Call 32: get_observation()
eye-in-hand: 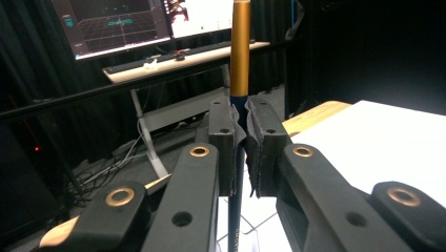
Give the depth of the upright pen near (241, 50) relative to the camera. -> 0.11 m
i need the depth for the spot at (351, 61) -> 1.27 m
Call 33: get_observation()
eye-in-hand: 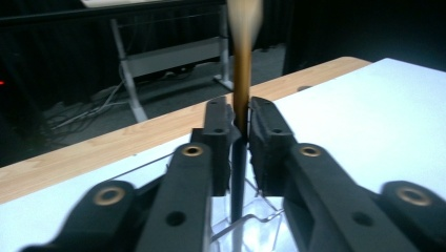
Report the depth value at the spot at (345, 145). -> 0.29 m
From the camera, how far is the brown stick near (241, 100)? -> 0.11 m
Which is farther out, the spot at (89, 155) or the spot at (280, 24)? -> The spot at (280, 24)
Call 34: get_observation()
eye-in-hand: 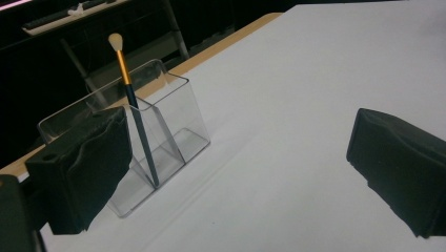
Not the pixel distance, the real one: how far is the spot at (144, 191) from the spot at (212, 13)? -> 2.61 m
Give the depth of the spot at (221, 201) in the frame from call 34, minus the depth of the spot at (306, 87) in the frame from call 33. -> -0.26 m
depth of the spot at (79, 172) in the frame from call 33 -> 0.30 m
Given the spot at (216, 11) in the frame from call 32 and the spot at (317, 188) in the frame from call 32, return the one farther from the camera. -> The spot at (216, 11) in the frame from call 32
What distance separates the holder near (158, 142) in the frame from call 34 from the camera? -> 0.22 m
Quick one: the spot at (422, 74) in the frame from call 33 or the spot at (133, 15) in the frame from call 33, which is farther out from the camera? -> The spot at (133, 15) in the frame from call 33
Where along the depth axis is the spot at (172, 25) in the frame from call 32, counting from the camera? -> 1.58 m
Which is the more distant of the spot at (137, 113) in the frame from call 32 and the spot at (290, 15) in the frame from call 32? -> The spot at (290, 15) in the frame from call 32
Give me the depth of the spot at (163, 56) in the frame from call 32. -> 1.54 m
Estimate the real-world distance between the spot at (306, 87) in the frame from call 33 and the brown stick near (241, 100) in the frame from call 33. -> 0.41 m
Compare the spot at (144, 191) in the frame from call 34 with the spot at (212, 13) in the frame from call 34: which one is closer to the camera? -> The spot at (144, 191) in the frame from call 34
